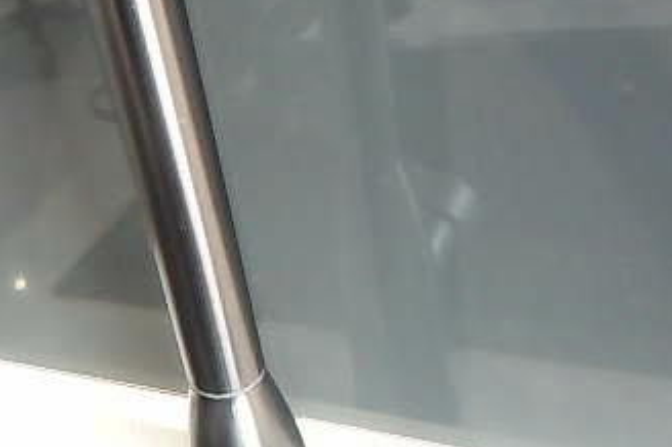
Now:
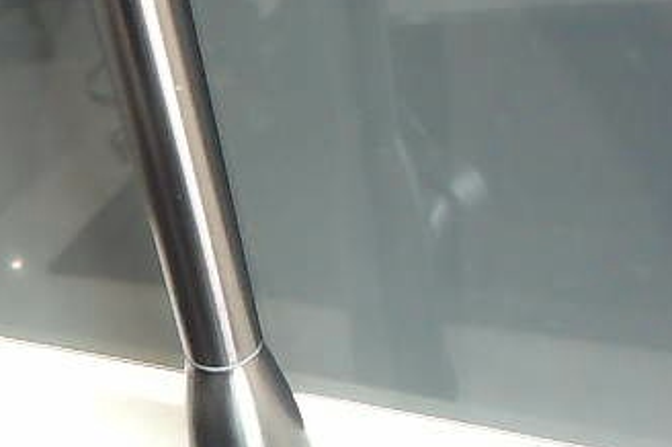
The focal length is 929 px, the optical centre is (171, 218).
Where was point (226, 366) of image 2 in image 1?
[229, 393]
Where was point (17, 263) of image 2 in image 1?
[20, 285]
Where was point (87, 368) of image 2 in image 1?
[89, 389]
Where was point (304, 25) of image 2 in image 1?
[306, 49]
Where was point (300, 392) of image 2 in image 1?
[301, 418]
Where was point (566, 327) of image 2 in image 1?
[570, 351]
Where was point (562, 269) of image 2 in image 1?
[565, 293]
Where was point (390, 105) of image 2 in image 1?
[392, 128]
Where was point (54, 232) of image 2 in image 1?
[56, 254]
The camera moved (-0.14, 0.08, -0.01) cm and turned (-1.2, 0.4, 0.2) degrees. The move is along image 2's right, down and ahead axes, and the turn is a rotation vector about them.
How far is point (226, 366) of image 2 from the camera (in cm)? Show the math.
In image 1: (229, 393)
Lens distortion: small
With the camera's turn undone = (229, 393) rotated by (1.2, -0.4, -0.2) degrees = (223, 373)
Shift in y = 373 - 366 = 7 px, too small to triangulate
Estimated depth ~ 26.8 cm
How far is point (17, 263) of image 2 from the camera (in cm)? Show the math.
In image 1: (20, 285)
Lens distortion: small
With the camera's turn undone = (20, 285) rotated by (1.2, -0.4, -0.2) degrees = (14, 266)
Shift in x = 14 - 17 = -3 px, too small to triangulate
Estimated depth ~ 42.1 cm
